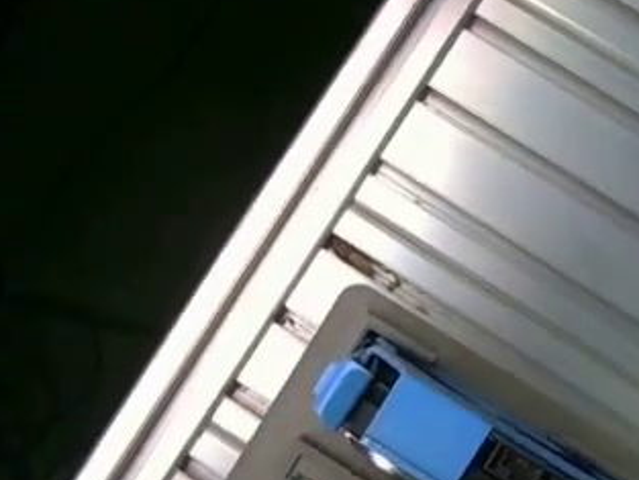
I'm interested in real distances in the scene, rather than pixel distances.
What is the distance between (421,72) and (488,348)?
0.128 meters

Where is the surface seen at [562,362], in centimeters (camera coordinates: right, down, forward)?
(10.8, 5.4, 35.3)

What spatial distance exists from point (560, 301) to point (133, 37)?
3.390 feet

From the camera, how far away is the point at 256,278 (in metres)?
0.369

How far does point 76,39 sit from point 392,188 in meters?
1.017

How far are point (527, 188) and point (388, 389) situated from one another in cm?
18.4

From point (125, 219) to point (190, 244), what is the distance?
0.107 meters

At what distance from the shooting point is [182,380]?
0.369m

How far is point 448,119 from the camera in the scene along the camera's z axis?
1.206 ft

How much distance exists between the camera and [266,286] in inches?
14.46

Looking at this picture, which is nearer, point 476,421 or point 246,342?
point 476,421

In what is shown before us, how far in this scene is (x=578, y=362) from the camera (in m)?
0.352

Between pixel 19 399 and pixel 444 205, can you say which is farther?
pixel 19 399

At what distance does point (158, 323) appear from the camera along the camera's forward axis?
121.6 centimetres

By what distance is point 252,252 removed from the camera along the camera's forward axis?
369 mm

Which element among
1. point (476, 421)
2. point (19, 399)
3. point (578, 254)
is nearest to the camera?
point (476, 421)

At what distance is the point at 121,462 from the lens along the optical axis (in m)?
0.366

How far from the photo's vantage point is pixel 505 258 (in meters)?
0.360

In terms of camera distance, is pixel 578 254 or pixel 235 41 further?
pixel 235 41

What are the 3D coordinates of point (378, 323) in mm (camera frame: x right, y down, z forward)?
(24, 34, 322)

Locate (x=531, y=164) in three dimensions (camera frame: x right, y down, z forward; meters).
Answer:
(0.096, -0.034, 0.363)

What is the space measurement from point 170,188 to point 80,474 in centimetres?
88.9

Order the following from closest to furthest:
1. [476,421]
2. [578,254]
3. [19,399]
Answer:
[476,421], [578,254], [19,399]
